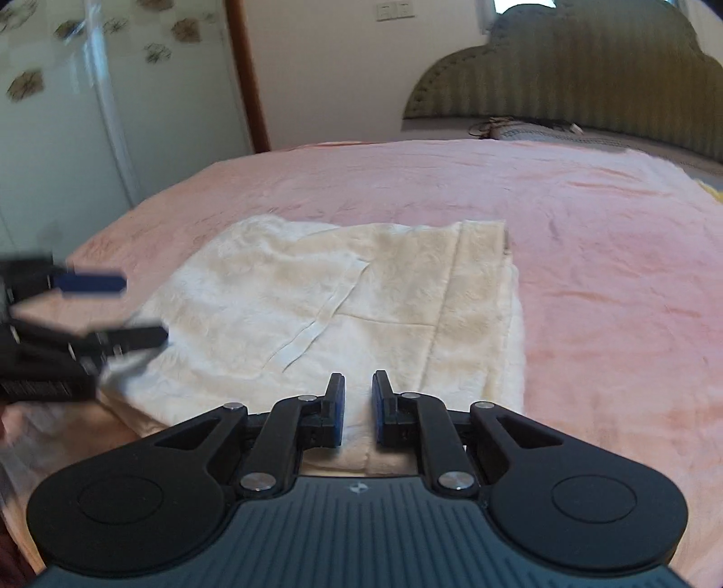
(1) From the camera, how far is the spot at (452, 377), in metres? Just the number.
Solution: 0.16
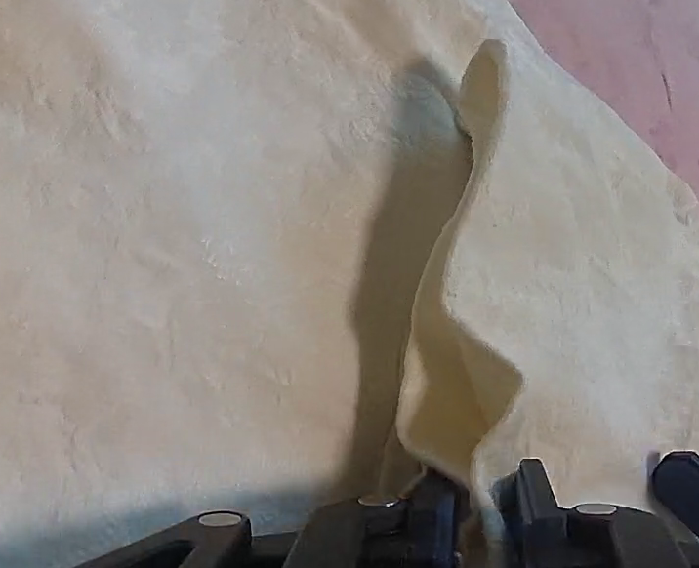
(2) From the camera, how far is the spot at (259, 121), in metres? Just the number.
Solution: 0.16
